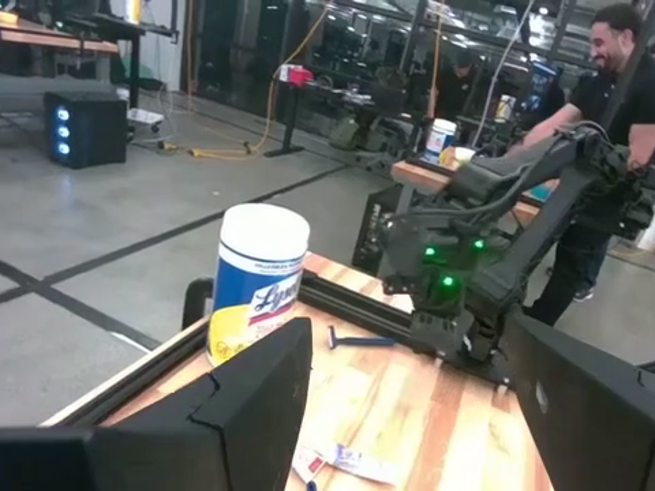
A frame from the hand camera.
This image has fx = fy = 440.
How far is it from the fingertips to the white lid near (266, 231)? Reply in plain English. Looks like 43.1cm.
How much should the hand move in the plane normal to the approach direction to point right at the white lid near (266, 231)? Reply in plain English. Move 13.7cm to the left and 10.0cm down.
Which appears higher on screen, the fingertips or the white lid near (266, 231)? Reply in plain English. In the image, the white lid near (266, 231) appears higher than the fingertips.
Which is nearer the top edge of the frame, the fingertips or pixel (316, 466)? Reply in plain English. The fingertips are closer to the top edge than pixel (316, 466).
